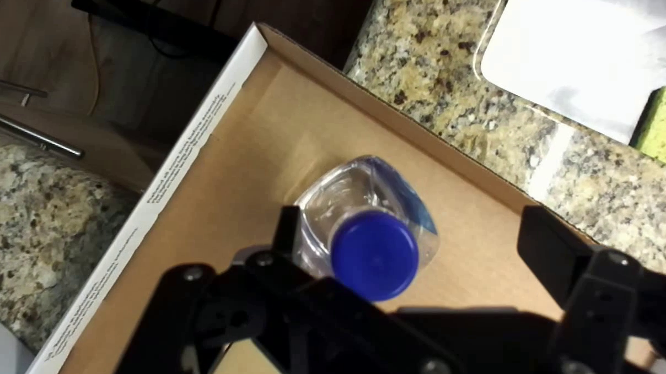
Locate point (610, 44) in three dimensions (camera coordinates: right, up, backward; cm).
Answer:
(22.1, 11.4, -31.8)

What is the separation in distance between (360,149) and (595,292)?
9.08 inches

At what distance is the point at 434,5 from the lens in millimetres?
314

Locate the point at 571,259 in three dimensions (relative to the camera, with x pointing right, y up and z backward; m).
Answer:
(0.074, -0.023, -0.125)

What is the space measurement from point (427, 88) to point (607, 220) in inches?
7.01

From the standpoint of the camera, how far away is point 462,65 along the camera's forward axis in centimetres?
31.6

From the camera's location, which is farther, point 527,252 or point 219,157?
point 219,157

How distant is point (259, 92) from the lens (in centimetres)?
31.1

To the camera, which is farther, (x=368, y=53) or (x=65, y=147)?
(x=65, y=147)

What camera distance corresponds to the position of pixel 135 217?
28.0 cm

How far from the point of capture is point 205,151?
0.313 metres

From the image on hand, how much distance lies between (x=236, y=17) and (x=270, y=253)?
1187 millimetres

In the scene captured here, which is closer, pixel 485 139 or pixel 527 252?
pixel 527 252

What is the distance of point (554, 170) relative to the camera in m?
0.319

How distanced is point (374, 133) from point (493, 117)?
0.095 metres

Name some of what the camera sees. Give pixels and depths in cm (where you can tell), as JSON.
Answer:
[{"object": "clear plastic bottle", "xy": [336, 196]}, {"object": "shallow cardboard tray", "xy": [258, 144], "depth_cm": 31.4}]

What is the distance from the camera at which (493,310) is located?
98mm

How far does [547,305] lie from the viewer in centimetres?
31.9
